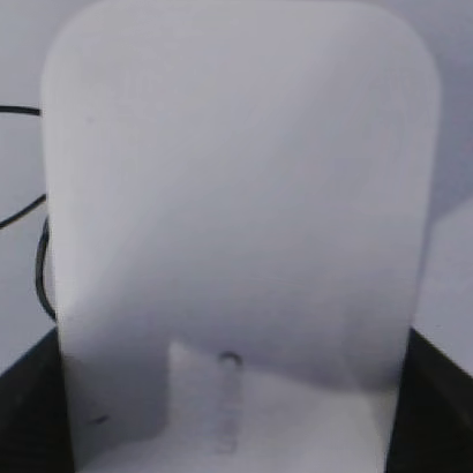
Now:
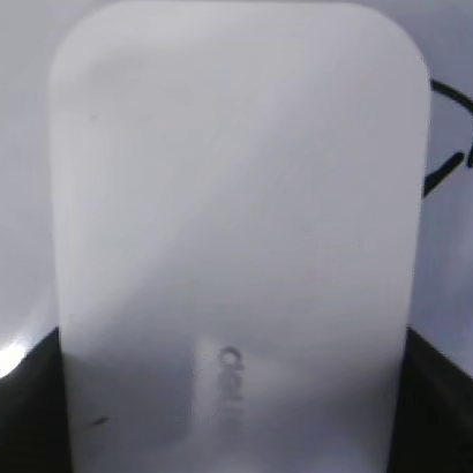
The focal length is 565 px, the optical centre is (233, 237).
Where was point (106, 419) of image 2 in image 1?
moved
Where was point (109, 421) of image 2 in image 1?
moved
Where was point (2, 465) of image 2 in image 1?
on the gripper
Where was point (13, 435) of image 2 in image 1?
on the gripper
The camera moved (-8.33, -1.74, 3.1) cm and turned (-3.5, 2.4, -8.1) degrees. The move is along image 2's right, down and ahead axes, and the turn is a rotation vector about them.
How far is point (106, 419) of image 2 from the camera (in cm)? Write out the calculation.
Match in image 1: it moved, so can't triangulate
Estimated depth ≈ 10.1 cm
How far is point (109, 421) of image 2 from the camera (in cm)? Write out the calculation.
Match in image 1: it moved, so can't triangulate
Estimated depth ≈ 10.2 cm
